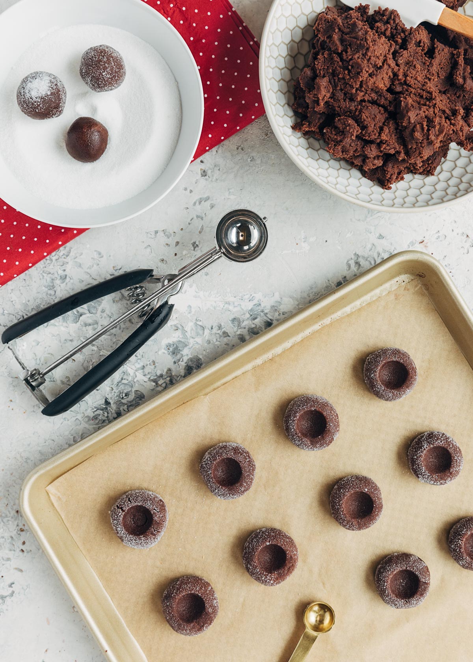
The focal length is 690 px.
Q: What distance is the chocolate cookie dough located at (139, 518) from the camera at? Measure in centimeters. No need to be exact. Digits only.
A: 48
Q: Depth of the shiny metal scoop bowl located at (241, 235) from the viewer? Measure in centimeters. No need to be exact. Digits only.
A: 47
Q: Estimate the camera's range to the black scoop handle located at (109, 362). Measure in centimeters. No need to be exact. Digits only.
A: 45
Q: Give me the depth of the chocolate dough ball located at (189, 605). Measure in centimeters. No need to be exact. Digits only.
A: 48
